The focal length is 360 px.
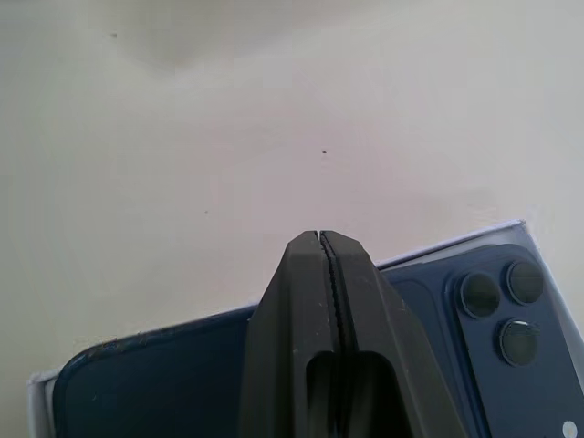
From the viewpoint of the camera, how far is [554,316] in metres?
0.119

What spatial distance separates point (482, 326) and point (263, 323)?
8.2 cm

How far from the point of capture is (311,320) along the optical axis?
0.205ft

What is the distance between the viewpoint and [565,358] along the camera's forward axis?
11.9 cm

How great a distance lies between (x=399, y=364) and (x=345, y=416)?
16 millimetres

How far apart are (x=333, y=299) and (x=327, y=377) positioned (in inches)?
0.56

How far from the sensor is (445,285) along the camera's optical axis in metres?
0.116

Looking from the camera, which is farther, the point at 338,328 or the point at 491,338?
the point at 491,338

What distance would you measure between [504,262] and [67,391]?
0.137 metres

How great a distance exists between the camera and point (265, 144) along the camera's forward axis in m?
0.152

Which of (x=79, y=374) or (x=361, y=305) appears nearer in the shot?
(x=361, y=305)

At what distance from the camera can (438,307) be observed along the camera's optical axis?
113mm

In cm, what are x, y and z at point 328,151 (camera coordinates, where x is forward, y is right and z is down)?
(15.6, 1.8, -2.9)

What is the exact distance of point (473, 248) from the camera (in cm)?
13.2

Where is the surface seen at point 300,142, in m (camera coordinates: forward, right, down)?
(0.155, 0.006, -0.033)

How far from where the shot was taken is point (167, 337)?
9.8cm

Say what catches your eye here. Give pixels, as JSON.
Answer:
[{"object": "phone", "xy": [183, 374]}]
